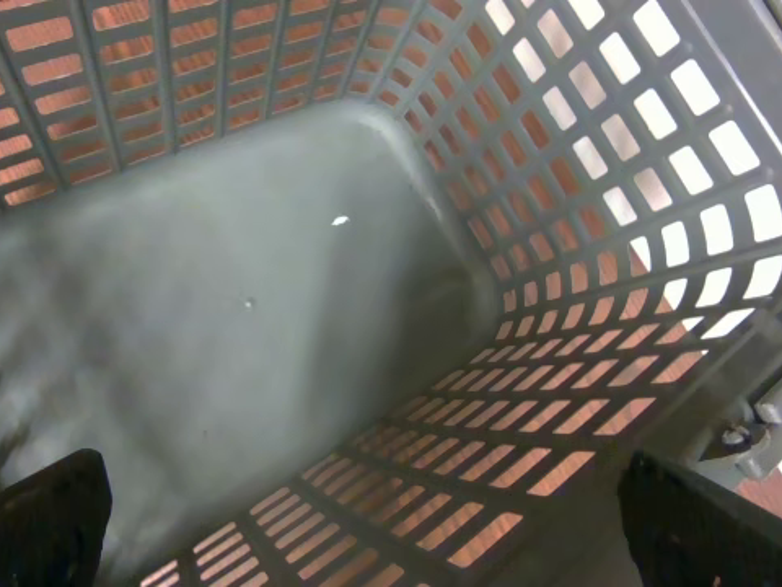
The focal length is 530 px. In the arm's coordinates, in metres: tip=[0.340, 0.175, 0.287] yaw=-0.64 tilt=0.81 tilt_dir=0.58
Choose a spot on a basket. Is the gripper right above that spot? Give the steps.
Basket: pixel (243, 294)
Going straight down, the gripper lands at: (216, 460)
Offset right in the image ≈ 0.009 m
Offset up in the image ≈ 0.107 m
Image right, in the arm's axes = (cos(yaw), sin(yaw)) = (cos(-0.64), sin(-0.64)) = (0.802, -0.597)
Image up, in the arm's axes = (-sin(yaw), cos(yaw)) = (0.597, 0.802)
Move = offset right * image right + offset up * image up = 0.009 * (0.802, -0.597) + 0.107 * (0.597, 0.802) = (0.071, 0.080) m
Target = tip + move = (0.340, 0.175) + (0.071, 0.080) = (0.411, 0.255) m
Distance to move = sqrt(0.071^2 + 0.080^2) = 0.107 m
Lined up (within 0.02 m)? 0.107 >= 0.02, so no
